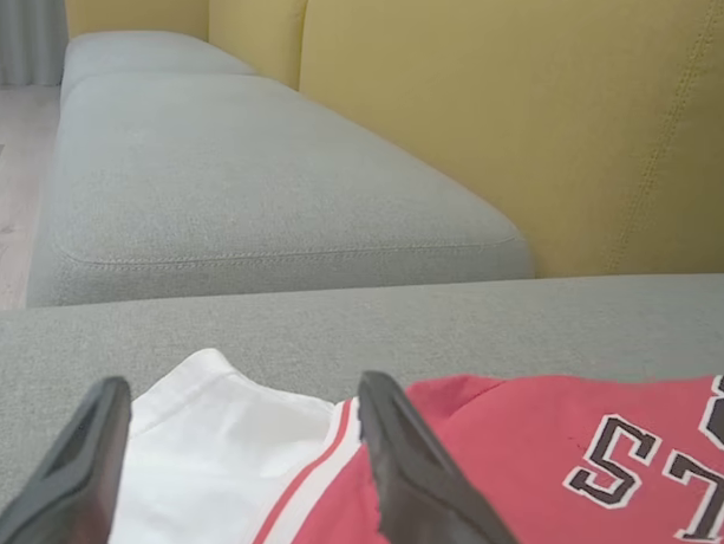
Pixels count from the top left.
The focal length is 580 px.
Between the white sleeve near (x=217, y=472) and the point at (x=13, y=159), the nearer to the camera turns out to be the white sleeve near (x=217, y=472).
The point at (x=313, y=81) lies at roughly 147 centimetres from the camera.
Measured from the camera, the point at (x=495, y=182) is 85 centimetres away.
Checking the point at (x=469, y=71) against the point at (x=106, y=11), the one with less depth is the point at (x=469, y=71).
